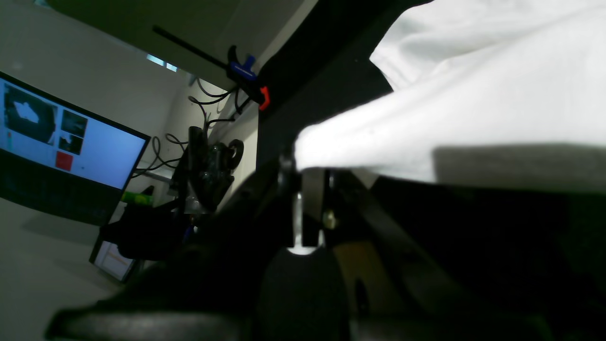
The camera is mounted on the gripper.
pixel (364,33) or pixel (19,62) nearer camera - pixel (364,33)
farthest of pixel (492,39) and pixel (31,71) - pixel (31,71)
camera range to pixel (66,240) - 52.6 in
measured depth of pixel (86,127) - 27.0 in
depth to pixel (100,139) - 28.3 in
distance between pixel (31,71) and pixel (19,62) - 2.6 in
